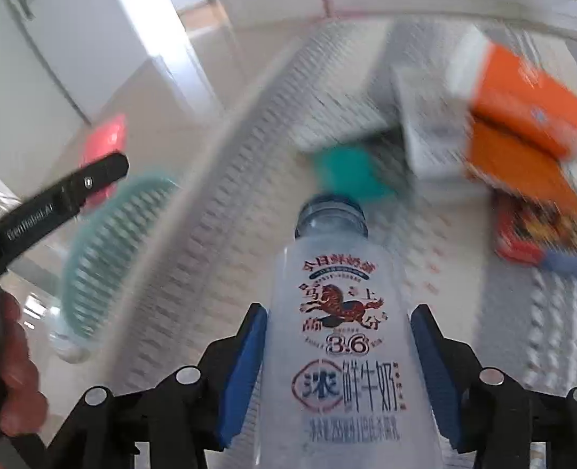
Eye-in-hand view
Would you say point (169, 139) or point (559, 188) is farther from the camera? Answer: point (169, 139)
How far does the camera sit from point (211, 61) in meters? No need to be exact. Digits only. Answer: 1.51
Please tell me the depth of point (75, 333) as seen from the camera. Answer in meters. No need to be exact. Digits only. Answer: 0.35
Find the distance between point (460, 149) and the camera. Answer in meters. No need to be exact. Digits only. Answer: 0.19
Give me the depth of point (454, 263). Answer in meters. No need to be exact. Digits only. Answer: 0.19
What's the camera depth reading for point (168, 13) in meters? No need to be exact. Digits only. Answer: 2.04
